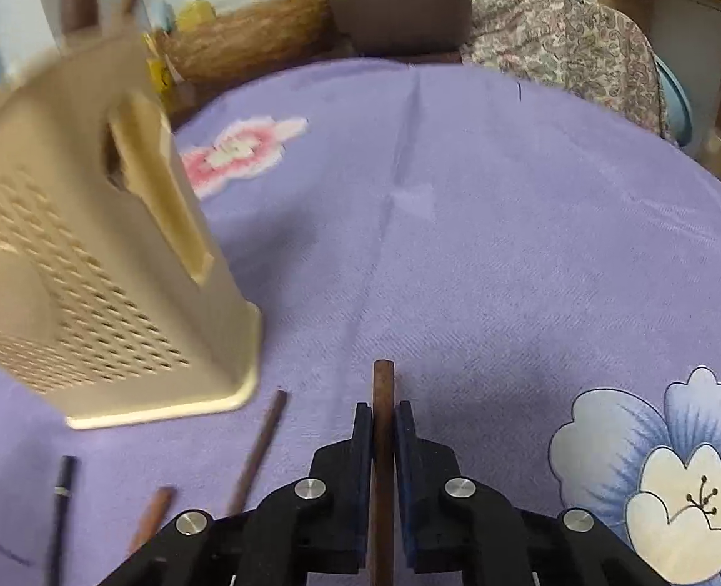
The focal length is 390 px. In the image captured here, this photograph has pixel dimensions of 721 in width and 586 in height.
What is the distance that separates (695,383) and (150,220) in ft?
0.735

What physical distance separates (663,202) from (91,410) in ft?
1.218

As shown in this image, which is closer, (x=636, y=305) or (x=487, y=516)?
(x=487, y=516)

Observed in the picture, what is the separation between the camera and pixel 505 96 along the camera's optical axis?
0.327 metres

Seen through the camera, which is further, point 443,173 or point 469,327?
point 443,173

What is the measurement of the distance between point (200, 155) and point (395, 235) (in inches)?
10.72

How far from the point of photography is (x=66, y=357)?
0.126m

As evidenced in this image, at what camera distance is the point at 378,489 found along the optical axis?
10.5cm

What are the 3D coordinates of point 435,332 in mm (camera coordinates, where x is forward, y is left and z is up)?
(169, -33, -17)

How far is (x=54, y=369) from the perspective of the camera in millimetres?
133

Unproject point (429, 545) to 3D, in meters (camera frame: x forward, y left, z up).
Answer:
(0.060, -0.012, -0.047)

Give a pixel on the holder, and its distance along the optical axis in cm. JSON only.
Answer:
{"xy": [69, 263], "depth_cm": 9.2}

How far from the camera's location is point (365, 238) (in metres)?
0.220

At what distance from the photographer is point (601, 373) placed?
138mm

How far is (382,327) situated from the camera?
0.582ft

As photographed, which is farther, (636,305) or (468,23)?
(468,23)

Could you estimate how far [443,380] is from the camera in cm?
15.3

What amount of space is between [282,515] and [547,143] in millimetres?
299

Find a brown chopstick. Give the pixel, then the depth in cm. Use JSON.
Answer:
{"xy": [383, 388], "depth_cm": 13.2}
